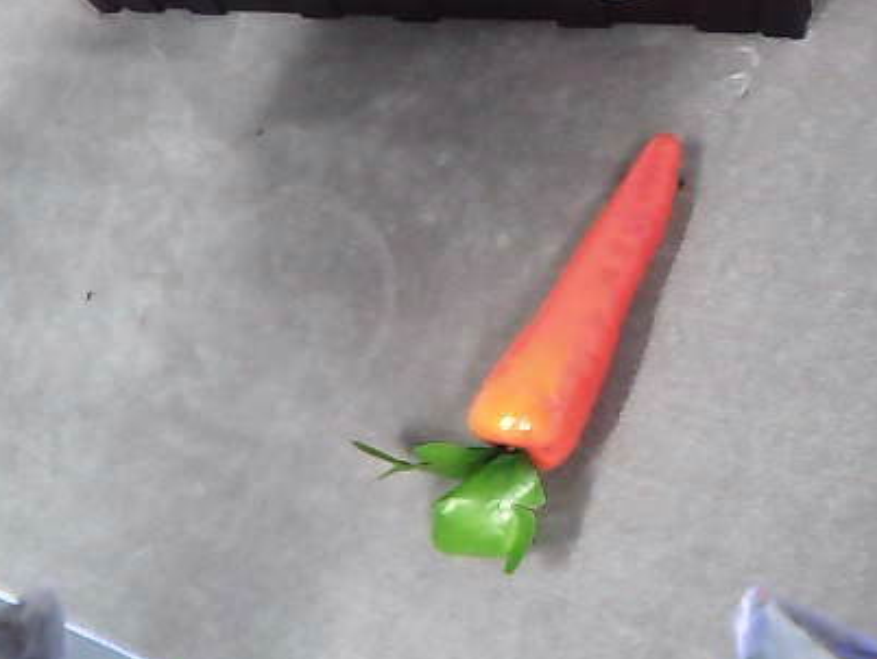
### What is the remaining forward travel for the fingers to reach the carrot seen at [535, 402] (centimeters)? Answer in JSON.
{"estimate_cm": 21.3}

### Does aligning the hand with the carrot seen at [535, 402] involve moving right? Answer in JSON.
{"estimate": true}

